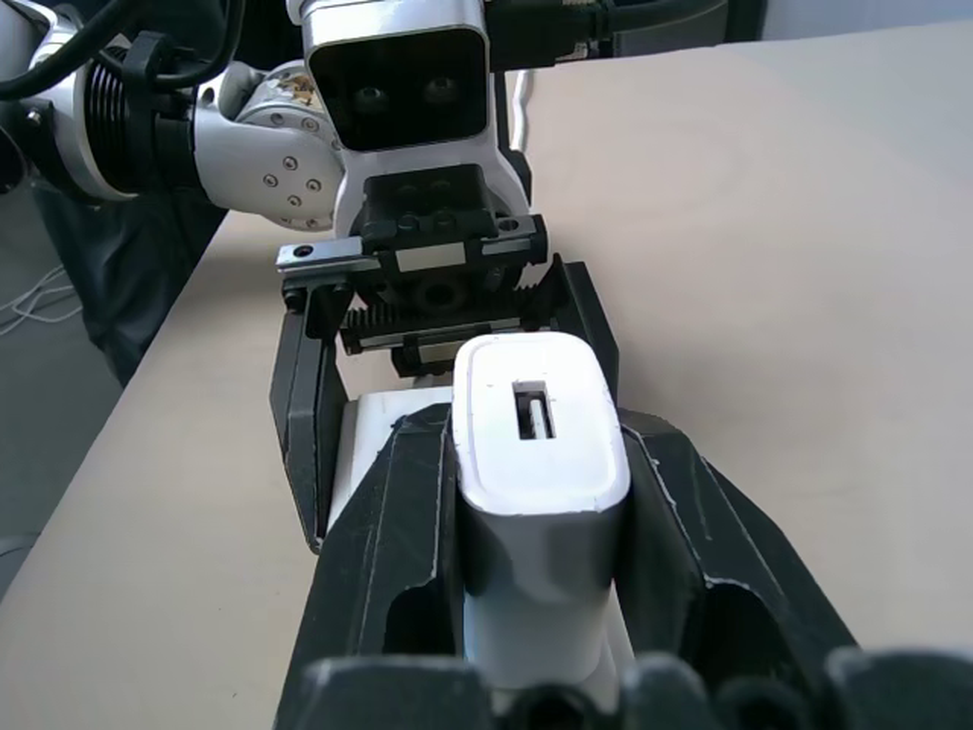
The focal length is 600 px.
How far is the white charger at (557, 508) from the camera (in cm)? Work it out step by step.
Actual size ≈ 1.9 cm
Opposite edges: (464, 514), (621, 505)
Size in pixels = √((621 - 464)² + (514 - 505)²) = 157 px
Distance from the camera = focal length × actual size / size in pixels = 600 × 1.9 / 157 = 7.3 cm
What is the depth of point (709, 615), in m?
0.061
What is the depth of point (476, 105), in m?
0.142
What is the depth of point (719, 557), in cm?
6.2
